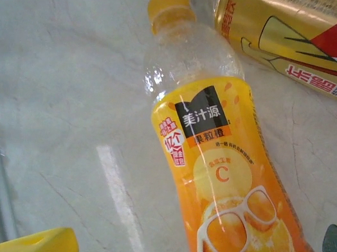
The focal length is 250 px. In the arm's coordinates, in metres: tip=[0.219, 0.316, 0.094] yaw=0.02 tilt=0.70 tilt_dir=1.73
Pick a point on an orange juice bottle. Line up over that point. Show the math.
Orange juice bottle: pixel (219, 202)
Going straight down, the gripper lands at: (206, 233)
Offset right in the picture ≈ 0.006 m
Offset up in the picture ≈ 0.014 m
Picture right, in the arm's axes = (cos(yaw), sin(yaw)) = (cos(0.02), sin(0.02)) = (1.000, 0.020)
Picture up, in the arm's axes = (-sin(yaw), cos(yaw)) = (-0.020, 1.000)
Move = offset right * picture right + offset up * picture up = 0.006 * (1.000, 0.020) + 0.014 * (-0.020, 1.000) = (0.006, 0.014) m
New position = tip + move = (0.219, 0.316) + (0.006, 0.014) = (0.225, 0.330) m
Distance to move = sqrt(0.006^2 + 0.014^2) = 0.015 m
Lined up before the move (within 0.02 m)? 0.015 < 0.02, so yes
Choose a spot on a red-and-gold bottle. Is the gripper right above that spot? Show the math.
Red-and-gold bottle: pixel (315, 42)
Going straight down, the gripper lands at: (206, 233)
Offset right in the picture ≈ 0.058 m
Offset up in the picture ≈ 0.094 m
Picture right, in the arm's axes = (cos(yaw), sin(yaw)) = (cos(0.02), sin(0.02)) = (1.000, 0.020)
Picture up, in the arm's axes = (-sin(yaw), cos(yaw)) = (-0.020, 1.000)
Move = offset right * picture right + offset up * picture up = 0.058 * (1.000, 0.020) + 0.094 * (-0.020, 1.000) = (0.056, 0.095) m
New position = tip + move = (0.219, 0.316) + (0.056, 0.095) = (0.275, 0.411) m
Distance to move = sqrt(0.056^2 + 0.095^2) = 0.110 m
Lined up (within 0.02 m)? 0.110 >= 0.02, so no
